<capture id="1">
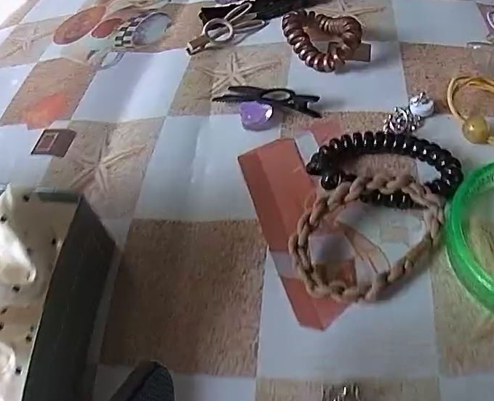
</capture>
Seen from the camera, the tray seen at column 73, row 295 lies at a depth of 15.6 cm.
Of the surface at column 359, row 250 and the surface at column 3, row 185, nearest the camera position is the surface at column 359, row 250.
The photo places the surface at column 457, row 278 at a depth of 15.7 cm.
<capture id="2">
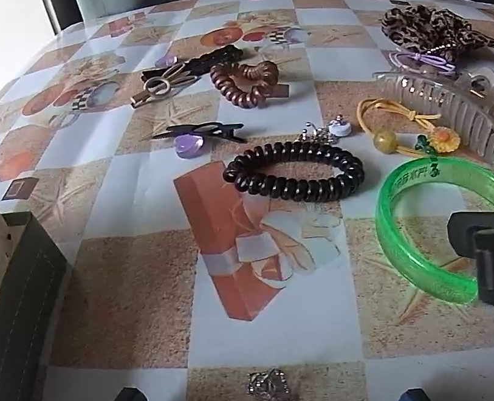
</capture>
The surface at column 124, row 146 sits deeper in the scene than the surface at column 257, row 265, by 7.7 cm.
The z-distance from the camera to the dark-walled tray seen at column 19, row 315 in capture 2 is 12.5 cm.
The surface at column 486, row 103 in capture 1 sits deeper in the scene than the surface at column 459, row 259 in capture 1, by 6.3 cm.
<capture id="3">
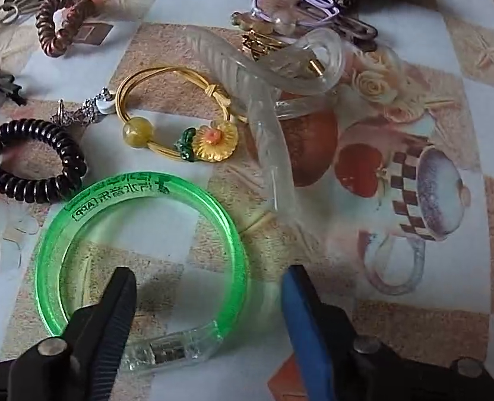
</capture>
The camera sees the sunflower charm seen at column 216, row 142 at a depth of 14.3 cm.
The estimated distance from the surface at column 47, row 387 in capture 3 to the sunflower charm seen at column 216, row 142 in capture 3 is 10.8 cm.
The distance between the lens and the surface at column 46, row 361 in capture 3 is 6.6 cm.
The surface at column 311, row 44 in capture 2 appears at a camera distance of 31.3 cm.
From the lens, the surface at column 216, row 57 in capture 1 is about 26.8 cm away.
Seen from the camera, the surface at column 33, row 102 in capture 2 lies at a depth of 31.4 cm.
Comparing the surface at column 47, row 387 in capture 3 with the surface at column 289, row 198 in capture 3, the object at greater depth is the surface at column 289, row 198 in capture 3.
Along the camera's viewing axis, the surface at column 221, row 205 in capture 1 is 19.7 cm out.
